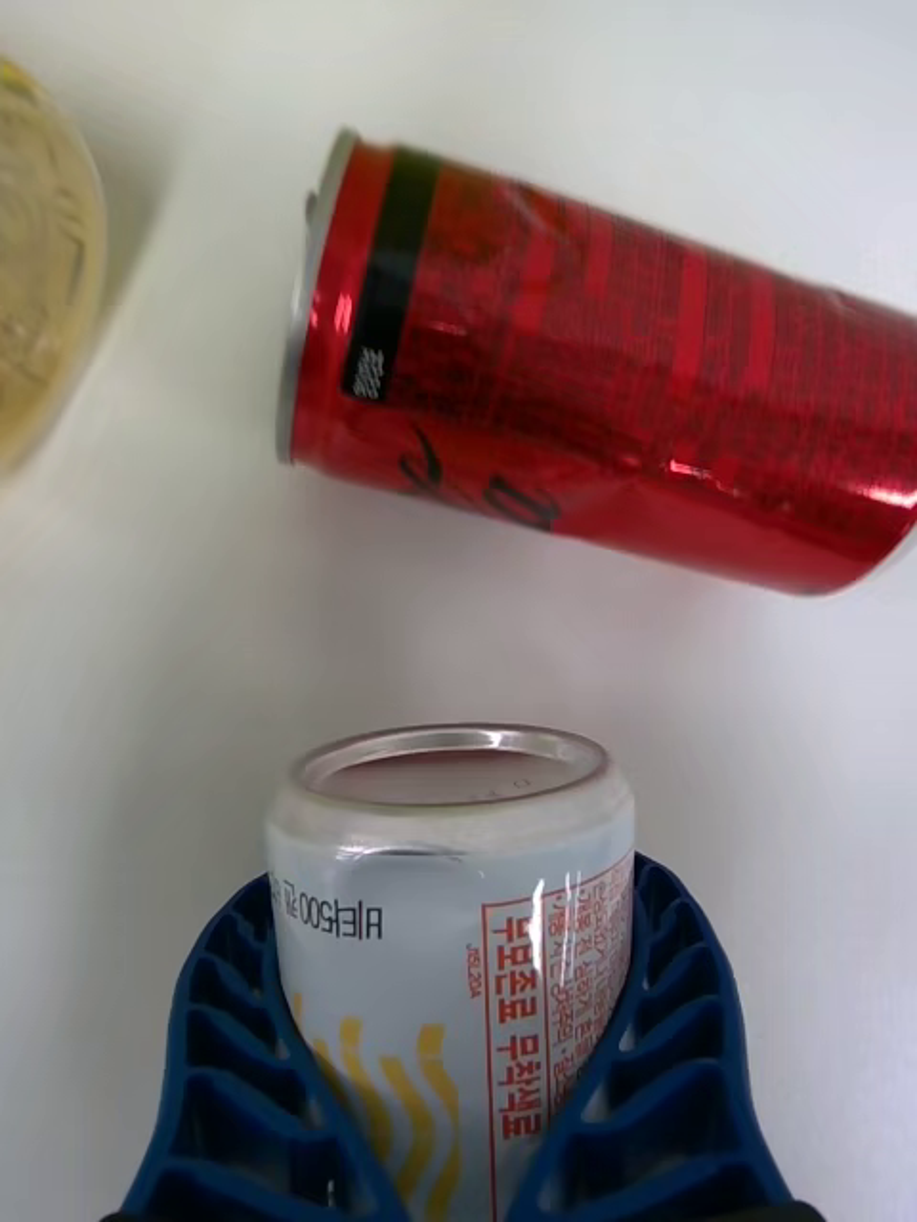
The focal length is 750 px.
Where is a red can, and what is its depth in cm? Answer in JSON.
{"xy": [421, 325], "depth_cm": 10.1}
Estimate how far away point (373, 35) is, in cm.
15.5
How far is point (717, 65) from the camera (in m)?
0.170
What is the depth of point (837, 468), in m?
0.114
